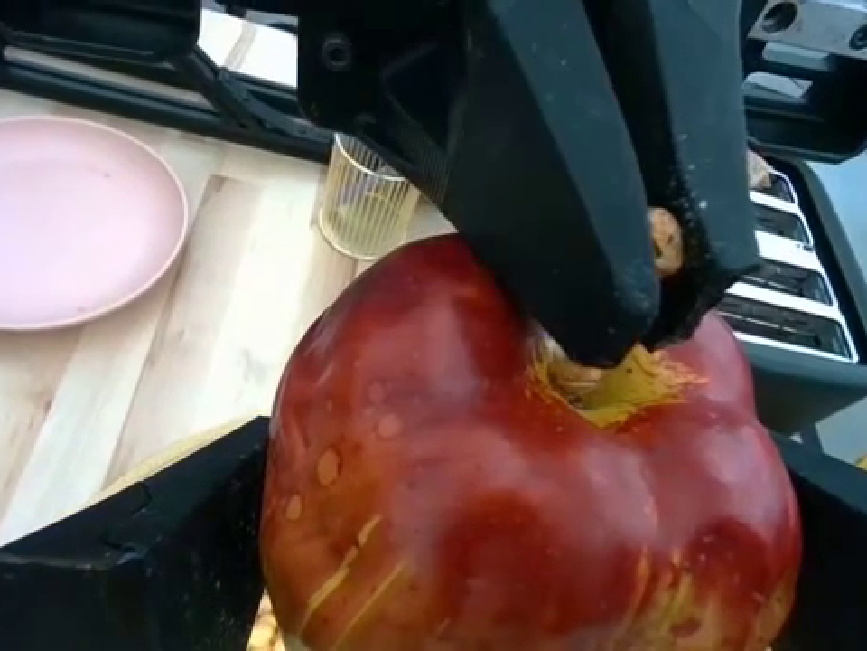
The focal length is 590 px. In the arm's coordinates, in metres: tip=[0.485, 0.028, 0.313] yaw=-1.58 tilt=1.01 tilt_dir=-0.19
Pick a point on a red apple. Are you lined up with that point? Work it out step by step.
Red apple: pixel (524, 474)
Going straight down, the gripper lands at: (503, 430)
Offset right in the picture ≈ -0.015 m, after correcting for the viewing angle (in raw pixels, the point is right of the landing spot)
Offset up in the picture ≈ -0.025 m
Picture right, in the arm's axes = (cos(yaw), sin(yaw)) = (cos(-1.58), sin(-1.58)) = (-0.009, -1.000)
Picture up, in the arm's axes = (-sin(yaw), cos(yaw)) = (1.000, -0.009)
Move = offset right * picture right + offset up * picture up = -0.015 * (-0.009, -1.000) + (-0.025) * (1.000, -0.009) = (-0.025, 0.015) m
New position = tip + move = (0.485, 0.028) + (-0.025, 0.015) = (0.460, 0.043) m
Length of the move = sqrt((-0.025)^2 + 0.015^2) = 0.029 m
Lined up (within 0.02 m)? 0.029 >= 0.02, so no
